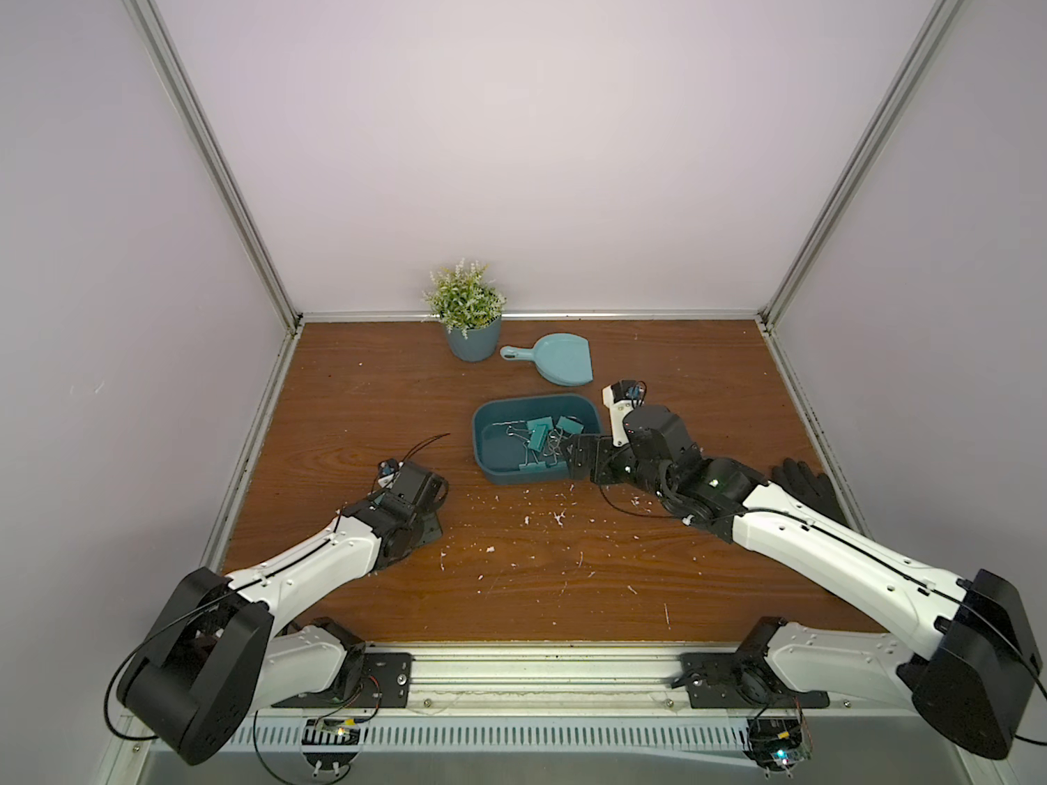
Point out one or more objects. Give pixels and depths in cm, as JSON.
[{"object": "potted green plant", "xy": [463, 297], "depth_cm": 102.9}]
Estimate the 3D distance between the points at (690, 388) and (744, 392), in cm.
11.2
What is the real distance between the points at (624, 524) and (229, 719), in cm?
65.6
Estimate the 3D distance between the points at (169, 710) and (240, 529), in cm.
54.9
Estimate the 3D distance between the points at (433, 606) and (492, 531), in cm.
15.4
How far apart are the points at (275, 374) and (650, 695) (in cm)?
99.2
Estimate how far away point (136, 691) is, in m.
0.42
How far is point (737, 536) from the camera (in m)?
0.54
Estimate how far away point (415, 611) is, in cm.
81.9
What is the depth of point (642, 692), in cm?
73.9
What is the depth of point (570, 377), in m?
1.11
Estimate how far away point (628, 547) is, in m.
0.87
